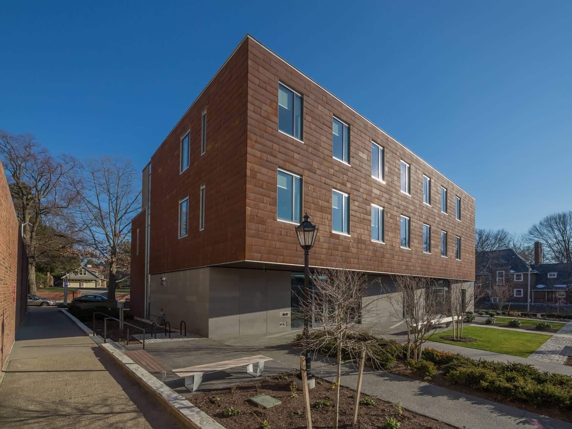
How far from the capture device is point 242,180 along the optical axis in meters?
12.5

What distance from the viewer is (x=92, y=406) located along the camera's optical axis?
6.56 metres

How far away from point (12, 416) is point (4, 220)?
4.84 metres

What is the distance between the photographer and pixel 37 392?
285 inches

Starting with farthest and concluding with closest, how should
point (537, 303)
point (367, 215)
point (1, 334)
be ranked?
point (537, 303) > point (367, 215) > point (1, 334)

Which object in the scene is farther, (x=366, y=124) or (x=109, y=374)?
(x=366, y=124)

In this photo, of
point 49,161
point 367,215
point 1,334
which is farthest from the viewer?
point 49,161

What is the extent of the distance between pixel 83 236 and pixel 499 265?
50.9 meters

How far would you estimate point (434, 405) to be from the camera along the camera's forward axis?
6.86 meters

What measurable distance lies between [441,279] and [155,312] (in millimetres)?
19377

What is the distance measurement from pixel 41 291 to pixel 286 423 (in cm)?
5376

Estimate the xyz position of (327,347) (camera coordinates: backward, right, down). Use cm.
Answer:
(-1090, 122, 384)

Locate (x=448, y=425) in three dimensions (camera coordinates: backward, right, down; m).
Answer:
(-5.92, 2.58, 3.34)

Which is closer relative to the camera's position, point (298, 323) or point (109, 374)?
point (109, 374)

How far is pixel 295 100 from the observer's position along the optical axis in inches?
570

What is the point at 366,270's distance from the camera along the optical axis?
16.8 metres

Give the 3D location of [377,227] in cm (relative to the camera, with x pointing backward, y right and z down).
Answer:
(-1839, 451, 64)

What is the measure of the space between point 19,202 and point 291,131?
3263cm

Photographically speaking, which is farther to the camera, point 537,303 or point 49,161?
point 537,303

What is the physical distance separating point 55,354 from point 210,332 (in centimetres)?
511

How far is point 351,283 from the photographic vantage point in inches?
361

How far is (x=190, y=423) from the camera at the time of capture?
218 inches

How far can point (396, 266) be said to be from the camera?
19.4 m
